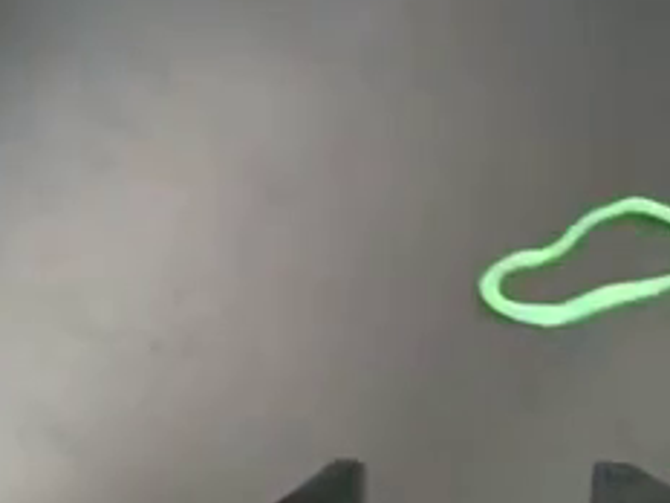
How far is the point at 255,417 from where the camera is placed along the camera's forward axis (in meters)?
0.24

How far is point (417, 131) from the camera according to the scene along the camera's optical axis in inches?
11.43

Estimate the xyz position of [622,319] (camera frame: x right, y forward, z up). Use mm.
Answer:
(89, 286, -21)

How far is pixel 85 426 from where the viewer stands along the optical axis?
0.765 feet

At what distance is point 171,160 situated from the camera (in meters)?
0.26

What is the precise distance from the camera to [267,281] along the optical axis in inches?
10.23

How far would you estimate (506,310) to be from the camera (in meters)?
0.27

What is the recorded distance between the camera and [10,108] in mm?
256

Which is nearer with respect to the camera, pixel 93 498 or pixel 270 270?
pixel 93 498

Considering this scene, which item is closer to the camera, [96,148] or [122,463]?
[122,463]

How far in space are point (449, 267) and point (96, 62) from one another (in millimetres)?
115

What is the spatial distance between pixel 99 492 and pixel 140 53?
0.12m

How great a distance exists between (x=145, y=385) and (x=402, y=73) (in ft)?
0.41

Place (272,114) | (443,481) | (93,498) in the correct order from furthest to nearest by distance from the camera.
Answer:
(272,114) > (443,481) > (93,498)

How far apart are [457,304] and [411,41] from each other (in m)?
0.09

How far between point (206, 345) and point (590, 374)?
0.376 feet

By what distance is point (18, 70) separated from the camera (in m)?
0.26

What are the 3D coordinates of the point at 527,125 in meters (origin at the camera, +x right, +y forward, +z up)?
(0.061, 0.302, 0.039)

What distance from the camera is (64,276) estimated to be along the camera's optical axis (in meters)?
0.24

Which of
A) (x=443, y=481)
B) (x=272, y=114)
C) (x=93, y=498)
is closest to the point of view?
(x=93, y=498)

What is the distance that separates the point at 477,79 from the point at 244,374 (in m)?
0.12

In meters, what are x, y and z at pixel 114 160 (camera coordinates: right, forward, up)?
(-0.060, 0.260, 0.024)
